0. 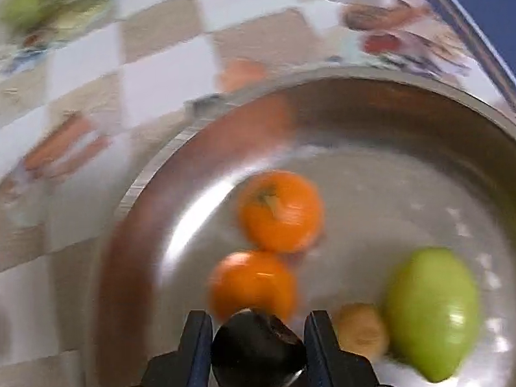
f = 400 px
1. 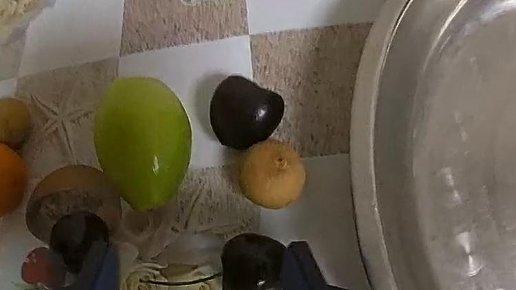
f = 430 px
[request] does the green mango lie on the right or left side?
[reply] left
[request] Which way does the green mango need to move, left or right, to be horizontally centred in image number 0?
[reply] left
